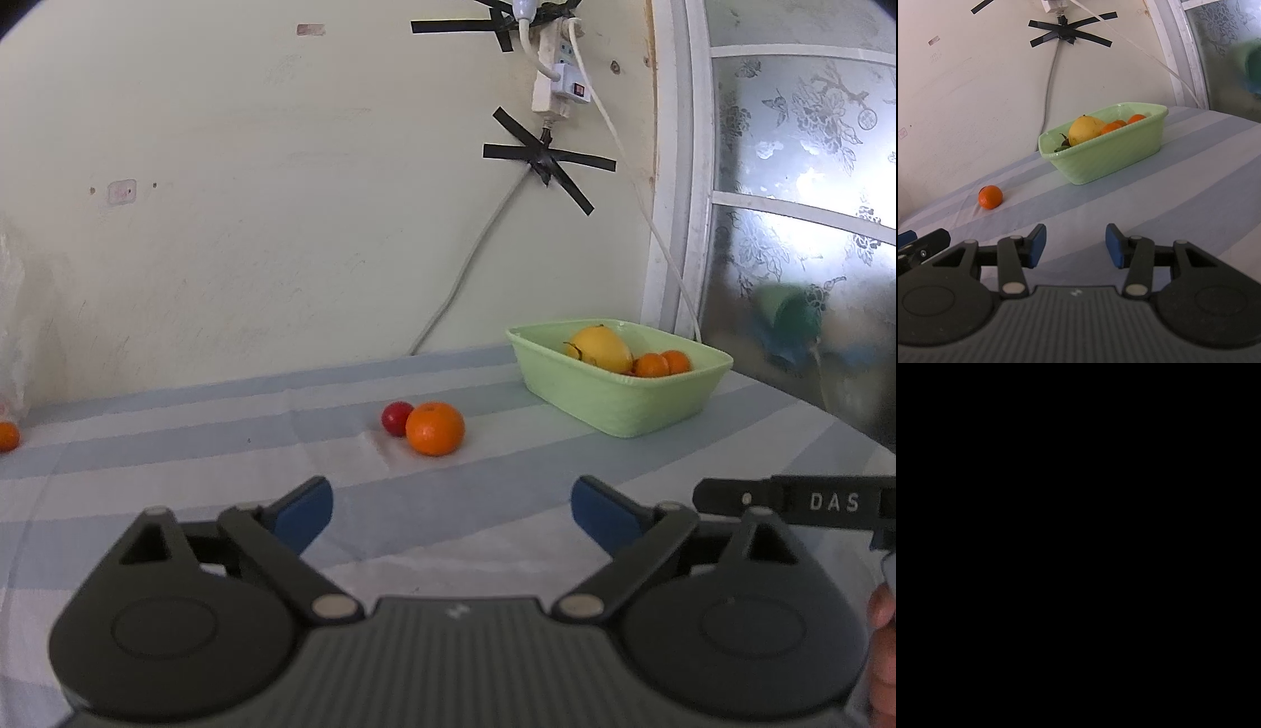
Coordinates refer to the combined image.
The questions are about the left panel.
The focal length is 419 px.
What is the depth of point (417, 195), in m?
0.435
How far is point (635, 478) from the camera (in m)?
0.245
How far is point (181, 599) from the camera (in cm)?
5.3
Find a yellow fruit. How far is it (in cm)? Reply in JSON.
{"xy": [599, 349], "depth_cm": 34.3}
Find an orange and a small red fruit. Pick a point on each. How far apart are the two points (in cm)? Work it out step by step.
Orange: pixel (435, 428), depth ≈ 26.1 cm
Small red fruit: pixel (397, 417), depth ≈ 28.4 cm
Gap across the image ≈ 2.8 cm
Depth gap = 28.4 - 26.1 = 2.3 cm
Straight-line distance = sqrt(gap across the image^2 + depth gap^2) = sqrt(2.8^2 + 2.3^2) = 3.6 cm
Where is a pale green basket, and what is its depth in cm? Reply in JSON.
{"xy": [616, 397], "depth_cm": 27.6}
